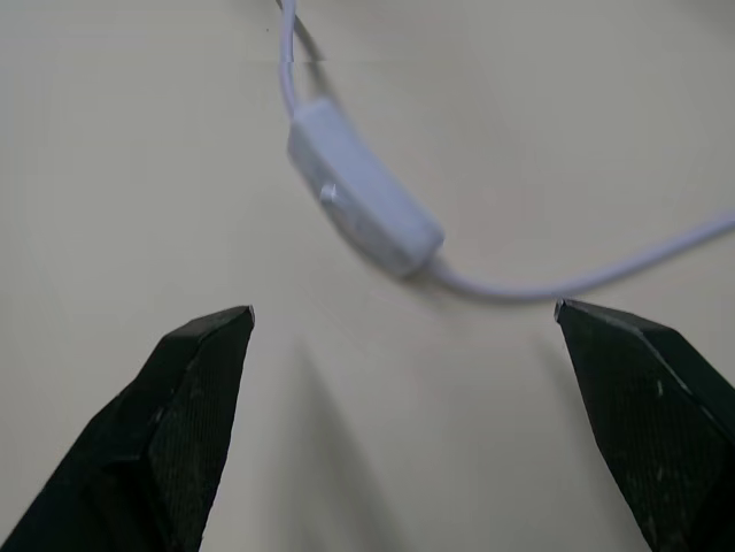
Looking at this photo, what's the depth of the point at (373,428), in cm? 13.5 centimeters
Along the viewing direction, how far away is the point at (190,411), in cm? 6.8 centimeters
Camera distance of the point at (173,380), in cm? 6.5 centimeters
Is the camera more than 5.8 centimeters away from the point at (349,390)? Yes
